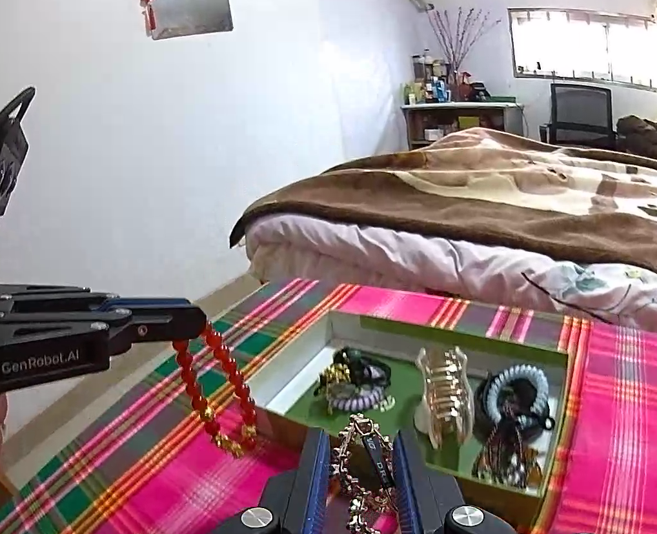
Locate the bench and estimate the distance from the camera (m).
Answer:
[650, 398], 0.245 m

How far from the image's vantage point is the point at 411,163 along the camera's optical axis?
3.855 feet

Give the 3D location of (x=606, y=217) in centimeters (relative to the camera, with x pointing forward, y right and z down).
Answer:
(74.7, 62.8, -14.3)

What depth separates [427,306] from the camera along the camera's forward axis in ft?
1.47

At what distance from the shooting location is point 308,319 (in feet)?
1.54

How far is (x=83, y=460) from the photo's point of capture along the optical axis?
29.9 centimetres

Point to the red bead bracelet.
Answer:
[222, 389]

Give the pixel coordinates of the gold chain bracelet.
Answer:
[363, 489]

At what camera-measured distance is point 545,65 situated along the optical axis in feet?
7.32

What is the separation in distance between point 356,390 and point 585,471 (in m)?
0.20

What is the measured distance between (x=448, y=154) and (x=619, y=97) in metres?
1.86

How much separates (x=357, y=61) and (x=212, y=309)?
164.4cm

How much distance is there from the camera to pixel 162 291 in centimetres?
146.1

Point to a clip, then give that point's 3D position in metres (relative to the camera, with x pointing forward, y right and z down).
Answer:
[443, 398], at (0.247, 0.077, 0.086)

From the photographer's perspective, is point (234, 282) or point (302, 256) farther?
point (234, 282)

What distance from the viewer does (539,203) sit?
2.902 feet

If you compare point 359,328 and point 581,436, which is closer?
point 581,436

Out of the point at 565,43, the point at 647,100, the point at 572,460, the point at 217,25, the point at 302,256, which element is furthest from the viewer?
the point at 565,43

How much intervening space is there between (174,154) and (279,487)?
5.102ft

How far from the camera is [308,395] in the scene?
0.34 m

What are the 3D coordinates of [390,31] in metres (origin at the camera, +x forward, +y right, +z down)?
(2.363, 0.381, -1.642)
